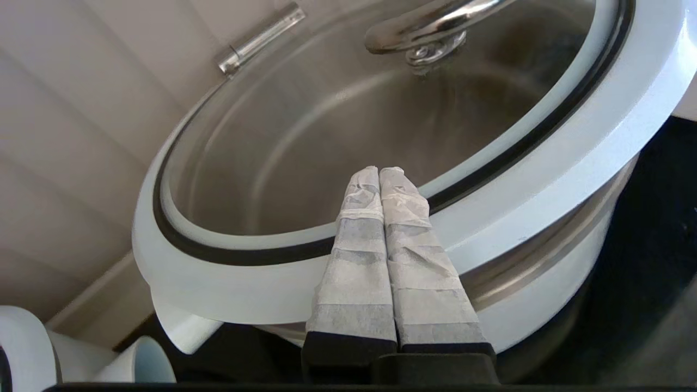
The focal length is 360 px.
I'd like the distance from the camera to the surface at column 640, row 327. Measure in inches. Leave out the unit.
9.0
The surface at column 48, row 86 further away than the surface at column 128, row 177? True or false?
false
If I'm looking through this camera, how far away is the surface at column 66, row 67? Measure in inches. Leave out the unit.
12.4
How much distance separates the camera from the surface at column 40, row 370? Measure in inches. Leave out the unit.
8.2
